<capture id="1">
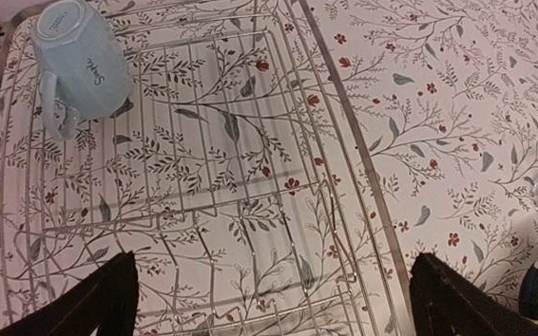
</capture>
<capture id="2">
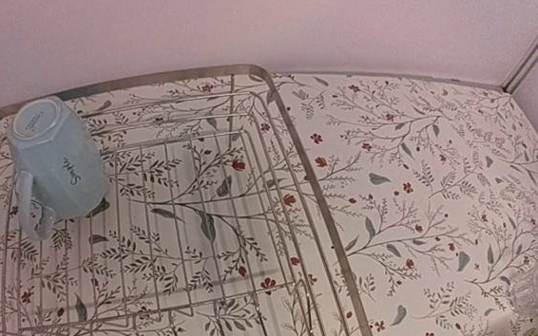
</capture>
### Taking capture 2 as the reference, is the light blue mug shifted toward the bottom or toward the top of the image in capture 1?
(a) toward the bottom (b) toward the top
(b)

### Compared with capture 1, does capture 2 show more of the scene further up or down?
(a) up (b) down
(a)

